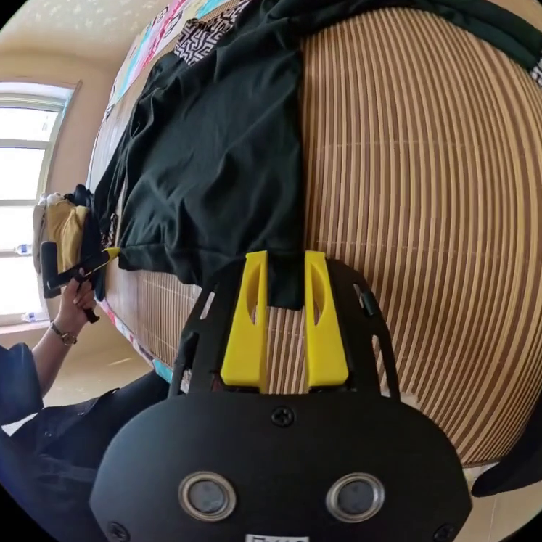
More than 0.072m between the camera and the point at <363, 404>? no
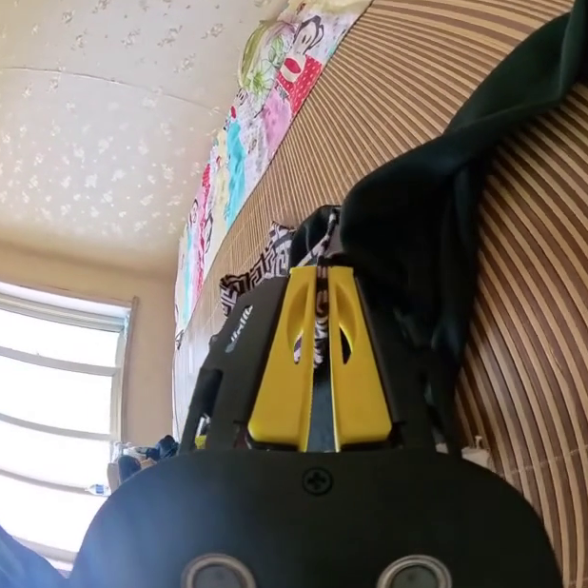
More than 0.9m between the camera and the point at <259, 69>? no
